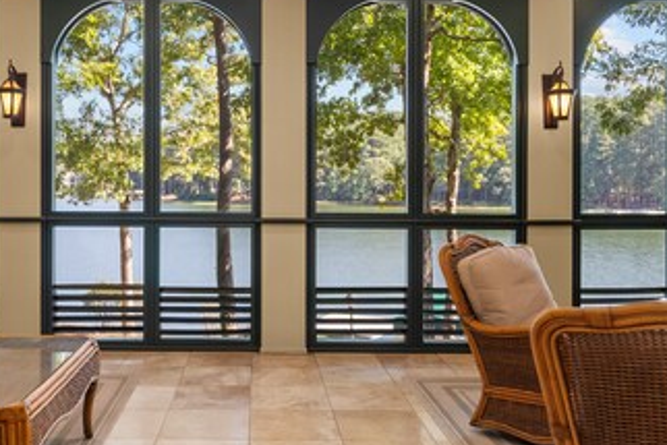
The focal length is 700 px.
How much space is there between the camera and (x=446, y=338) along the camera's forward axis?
221 inches

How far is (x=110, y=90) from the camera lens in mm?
5266

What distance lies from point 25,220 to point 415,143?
3042 mm

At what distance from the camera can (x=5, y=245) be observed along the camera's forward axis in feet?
16.8

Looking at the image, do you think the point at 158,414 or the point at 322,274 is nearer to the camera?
the point at 158,414

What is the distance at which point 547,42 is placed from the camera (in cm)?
548

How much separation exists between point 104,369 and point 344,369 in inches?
65.9

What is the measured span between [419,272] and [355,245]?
533 mm

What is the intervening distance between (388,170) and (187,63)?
178cm

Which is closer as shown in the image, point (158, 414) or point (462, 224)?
point (158, 414)

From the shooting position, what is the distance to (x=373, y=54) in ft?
17.9

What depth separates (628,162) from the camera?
5.68 meters

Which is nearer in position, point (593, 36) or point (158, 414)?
point (158, 414)

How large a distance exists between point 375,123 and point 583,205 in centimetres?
171

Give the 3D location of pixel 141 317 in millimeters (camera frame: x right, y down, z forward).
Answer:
(-1499, 740, 5380)

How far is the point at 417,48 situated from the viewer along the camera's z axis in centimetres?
546

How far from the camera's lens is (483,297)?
3.78 metres

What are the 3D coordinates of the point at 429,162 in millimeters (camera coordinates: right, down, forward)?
(732, -475, 5534)

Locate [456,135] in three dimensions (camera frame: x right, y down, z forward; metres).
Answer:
(0.95, -0.69, 5.57)

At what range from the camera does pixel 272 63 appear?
5251 mm

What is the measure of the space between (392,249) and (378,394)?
139 centimetres
